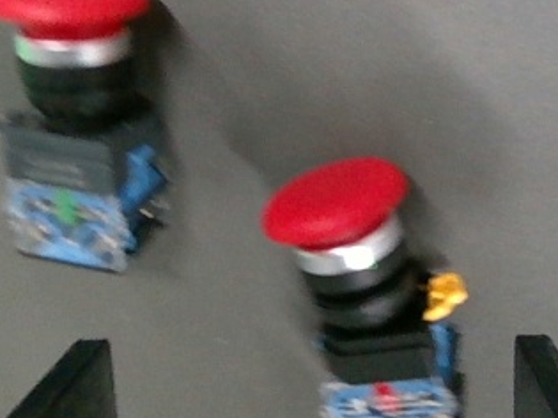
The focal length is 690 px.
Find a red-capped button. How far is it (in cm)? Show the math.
Position in the image: (341, 202)
Edges: (264, 228), (406, 181)
Apparent size = √((406 − 264)² + (228 − 181)²) = 150 px
Real size ≈ 3.8 cm
Depth = focal length × real size / apparent size = 690 × 3.8 / 150 = 17.5 cm
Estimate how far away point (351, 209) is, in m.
0.165
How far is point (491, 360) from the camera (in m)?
0.207
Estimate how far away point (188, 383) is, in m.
0.236
